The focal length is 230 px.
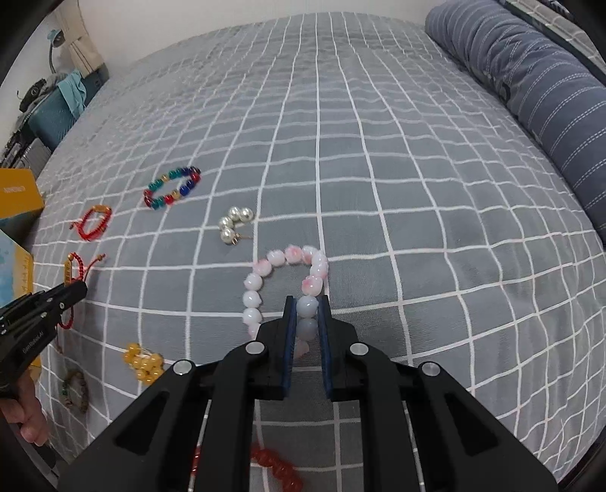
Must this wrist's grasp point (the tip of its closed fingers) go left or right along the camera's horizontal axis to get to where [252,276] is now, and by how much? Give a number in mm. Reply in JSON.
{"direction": "left", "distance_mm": 40}

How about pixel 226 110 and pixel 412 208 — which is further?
pixel 226 110

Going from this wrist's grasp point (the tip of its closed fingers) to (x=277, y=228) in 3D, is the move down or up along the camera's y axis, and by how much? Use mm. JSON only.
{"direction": "up", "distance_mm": 50}

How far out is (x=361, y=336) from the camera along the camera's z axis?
0.134 meters

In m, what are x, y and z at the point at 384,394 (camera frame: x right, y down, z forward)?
(0.020, 0.040, 0.052)

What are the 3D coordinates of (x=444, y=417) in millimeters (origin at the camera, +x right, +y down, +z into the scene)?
(35, 44, 40)

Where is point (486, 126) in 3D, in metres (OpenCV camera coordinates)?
(0.279, -0.188, 0.251)

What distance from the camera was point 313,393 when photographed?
0.120 metres

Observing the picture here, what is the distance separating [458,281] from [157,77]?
92.1cm

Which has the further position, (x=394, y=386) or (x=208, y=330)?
(x=208, y=330)

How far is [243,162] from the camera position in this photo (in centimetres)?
22.0

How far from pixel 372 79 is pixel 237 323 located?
0.428m

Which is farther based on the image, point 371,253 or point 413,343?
point 371,253

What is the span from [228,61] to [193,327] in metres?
0.631

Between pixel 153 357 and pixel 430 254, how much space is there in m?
0.218

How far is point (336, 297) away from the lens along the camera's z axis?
0.484ft

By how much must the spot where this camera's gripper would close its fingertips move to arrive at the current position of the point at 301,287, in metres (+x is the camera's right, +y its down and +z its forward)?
(-0.006, -0.011, 0.013)

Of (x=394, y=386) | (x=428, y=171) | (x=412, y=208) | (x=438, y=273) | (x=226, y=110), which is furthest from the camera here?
(x=226, y=110)

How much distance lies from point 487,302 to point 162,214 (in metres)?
0.293

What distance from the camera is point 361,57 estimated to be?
39.7cm

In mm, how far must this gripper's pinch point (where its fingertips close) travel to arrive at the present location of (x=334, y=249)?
52

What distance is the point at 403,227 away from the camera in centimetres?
16.8

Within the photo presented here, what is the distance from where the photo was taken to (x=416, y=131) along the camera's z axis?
235mm

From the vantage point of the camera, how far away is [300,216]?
17.9 cm

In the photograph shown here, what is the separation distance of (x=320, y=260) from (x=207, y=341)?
0.308ft

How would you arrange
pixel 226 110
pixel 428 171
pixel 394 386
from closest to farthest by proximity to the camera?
pixel 394 386 < pixel 428 171 < pixel 226 110

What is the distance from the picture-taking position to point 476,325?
0.420 feet
